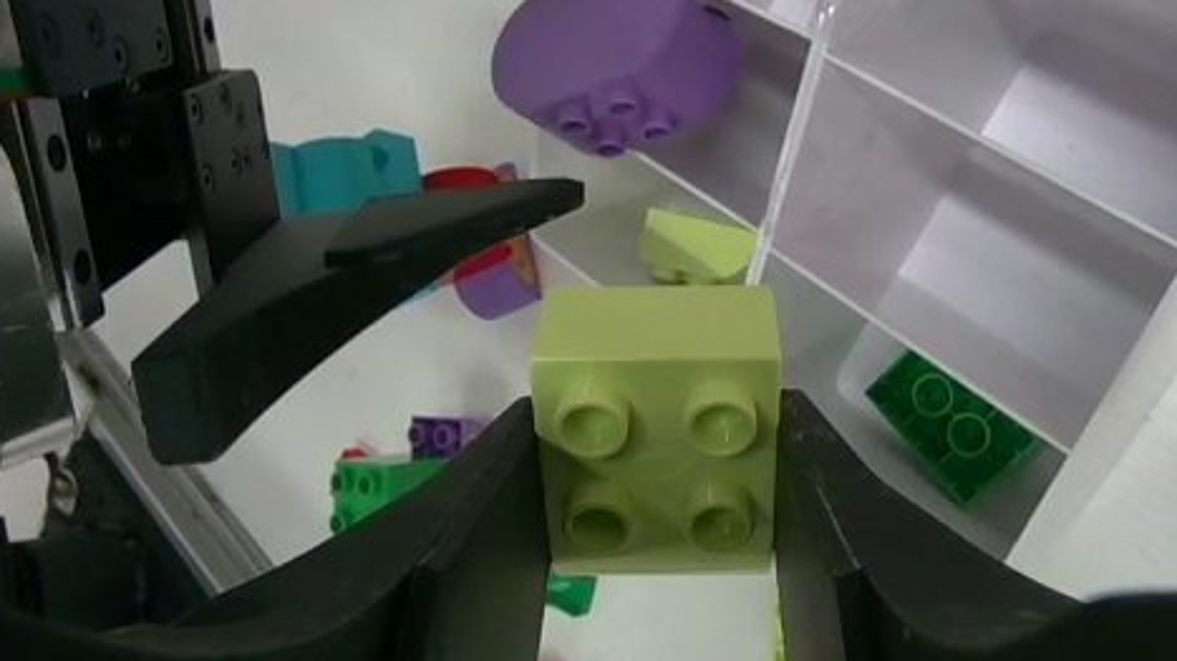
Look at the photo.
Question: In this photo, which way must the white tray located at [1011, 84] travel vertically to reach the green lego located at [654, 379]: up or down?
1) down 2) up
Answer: 1)

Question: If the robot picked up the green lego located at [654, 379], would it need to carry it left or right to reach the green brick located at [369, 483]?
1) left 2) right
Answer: 1)

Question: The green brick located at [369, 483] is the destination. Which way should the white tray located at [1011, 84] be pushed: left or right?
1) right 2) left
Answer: 2)

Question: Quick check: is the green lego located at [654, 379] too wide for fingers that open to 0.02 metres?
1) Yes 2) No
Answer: 1)

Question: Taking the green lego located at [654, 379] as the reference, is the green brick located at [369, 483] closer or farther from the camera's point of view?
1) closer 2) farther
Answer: 2)

